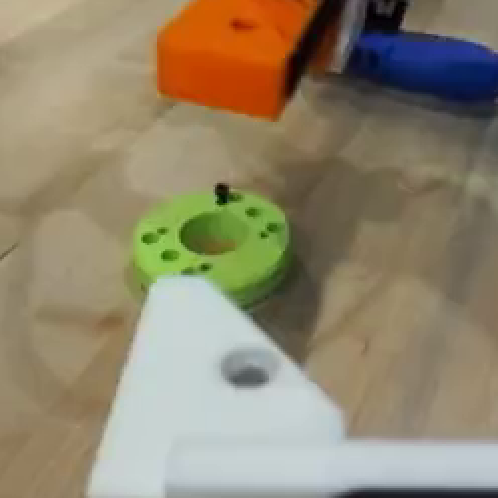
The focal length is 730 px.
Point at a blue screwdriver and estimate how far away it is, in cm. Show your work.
Pixel: (450, 69)
Edge pixels: (437, 96), (450, 39)
Apparent span = √((450 - 437)² + (96 - 39)²) = 58 px
Actual span ≈ 4.4 cm
Depth = focal length × actual span / apparent span = 730 × 4.4 / 58 = 55.4 cm
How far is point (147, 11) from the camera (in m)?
0.69
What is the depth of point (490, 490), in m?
0.10
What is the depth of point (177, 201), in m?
0.42
